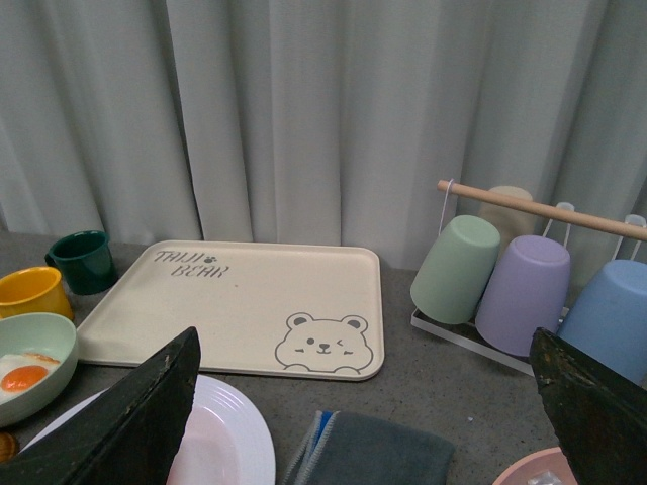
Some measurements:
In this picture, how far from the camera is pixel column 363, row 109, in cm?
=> 53.8cm
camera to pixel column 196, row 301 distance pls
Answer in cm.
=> 56.6cm
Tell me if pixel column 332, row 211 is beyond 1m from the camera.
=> No
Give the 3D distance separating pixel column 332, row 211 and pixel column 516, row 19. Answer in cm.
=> 33.9cm
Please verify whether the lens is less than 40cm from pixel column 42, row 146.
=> No
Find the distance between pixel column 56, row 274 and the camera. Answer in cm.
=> 52.0cm
